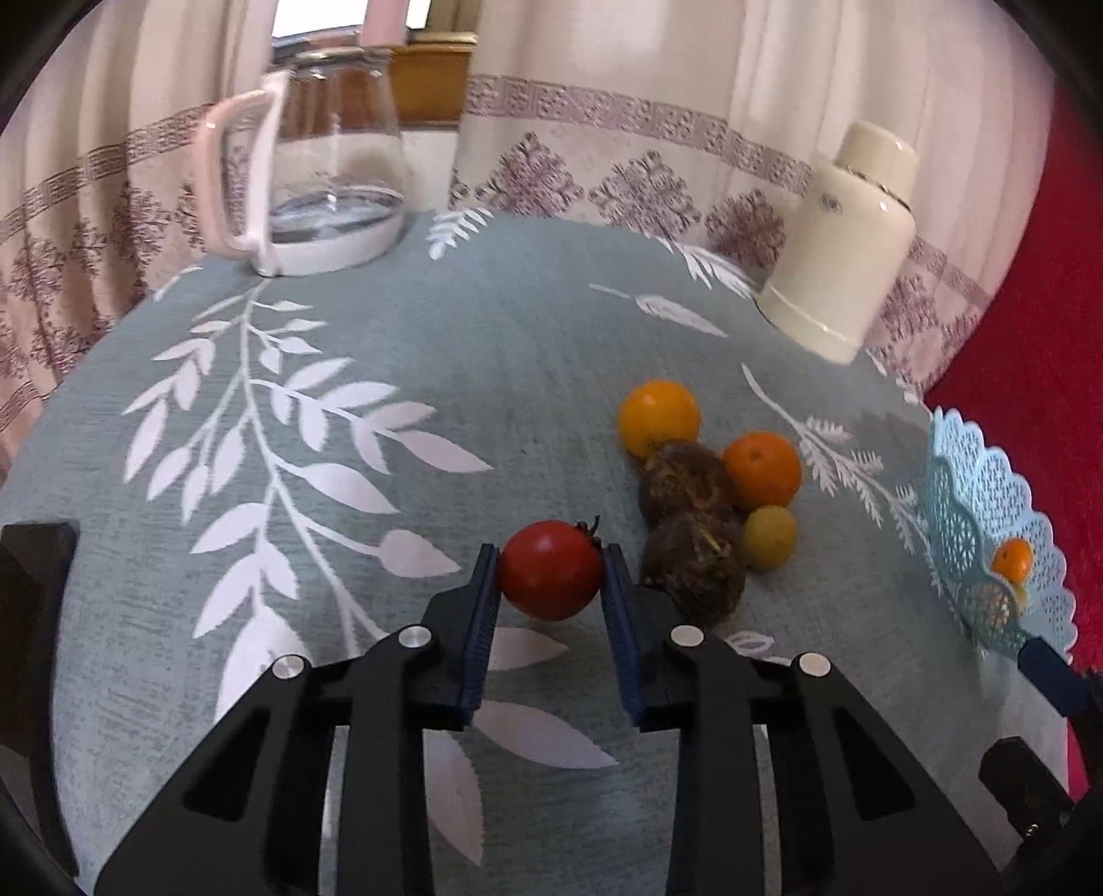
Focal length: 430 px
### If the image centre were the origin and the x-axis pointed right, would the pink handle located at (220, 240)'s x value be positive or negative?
negative

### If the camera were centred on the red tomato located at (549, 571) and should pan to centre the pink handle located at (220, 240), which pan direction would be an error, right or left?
right

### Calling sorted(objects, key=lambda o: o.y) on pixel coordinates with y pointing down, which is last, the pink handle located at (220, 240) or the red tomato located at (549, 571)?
the red tomato

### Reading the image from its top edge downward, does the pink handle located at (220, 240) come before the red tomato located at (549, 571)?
yes

